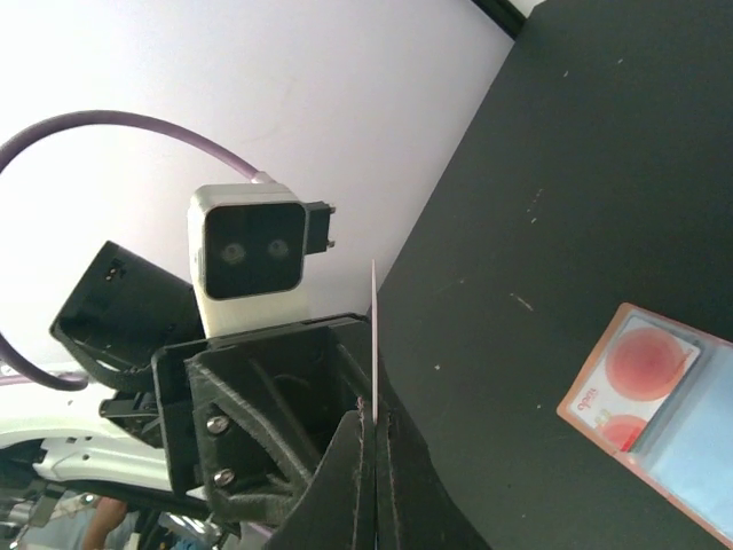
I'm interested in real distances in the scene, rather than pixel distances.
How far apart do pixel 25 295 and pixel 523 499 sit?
2.349ft

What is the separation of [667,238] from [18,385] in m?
0.53

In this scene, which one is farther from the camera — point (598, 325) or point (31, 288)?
point (31, 288)

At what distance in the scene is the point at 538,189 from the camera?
51.9 centimetres

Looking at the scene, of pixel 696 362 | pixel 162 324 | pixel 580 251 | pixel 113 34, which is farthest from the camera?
pixel 113 34

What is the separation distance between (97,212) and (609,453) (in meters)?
0.70

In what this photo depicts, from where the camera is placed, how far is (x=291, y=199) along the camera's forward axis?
0.592 ft

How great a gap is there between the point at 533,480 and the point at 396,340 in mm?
302

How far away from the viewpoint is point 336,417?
0.643 ft

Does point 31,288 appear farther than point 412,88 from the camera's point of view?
No

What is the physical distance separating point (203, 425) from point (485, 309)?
0.39m

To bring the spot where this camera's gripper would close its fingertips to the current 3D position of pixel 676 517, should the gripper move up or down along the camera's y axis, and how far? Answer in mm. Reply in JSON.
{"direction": "down", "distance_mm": 111}

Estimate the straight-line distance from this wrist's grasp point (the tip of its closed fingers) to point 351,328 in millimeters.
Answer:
99

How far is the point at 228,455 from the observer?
0.17m

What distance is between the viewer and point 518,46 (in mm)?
738

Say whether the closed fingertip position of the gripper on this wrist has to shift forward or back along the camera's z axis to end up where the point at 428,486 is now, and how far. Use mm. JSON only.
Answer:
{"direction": "back", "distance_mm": 35}

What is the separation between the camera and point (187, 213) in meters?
0.70

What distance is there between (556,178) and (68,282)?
0.70 metres

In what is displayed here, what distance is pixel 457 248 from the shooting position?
61.1 cm

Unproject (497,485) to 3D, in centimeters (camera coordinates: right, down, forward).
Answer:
(11.6, 17.9, 38.1)

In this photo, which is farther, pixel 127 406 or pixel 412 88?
pixel 412 88

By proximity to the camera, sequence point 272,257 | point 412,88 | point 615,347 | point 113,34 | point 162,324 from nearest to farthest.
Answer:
point 272,257, point 162,324, point 615,347, point 113,34, point 412,88

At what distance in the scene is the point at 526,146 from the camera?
22.84 inches

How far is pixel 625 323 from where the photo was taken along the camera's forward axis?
342 mm

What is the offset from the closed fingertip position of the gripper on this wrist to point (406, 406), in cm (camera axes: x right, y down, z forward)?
(5.1, 12.5, 45.3)

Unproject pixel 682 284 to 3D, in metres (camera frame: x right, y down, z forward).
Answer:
(0.235, 0.006, 0.326)

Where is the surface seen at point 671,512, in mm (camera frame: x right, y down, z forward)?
(187, 143, 268)
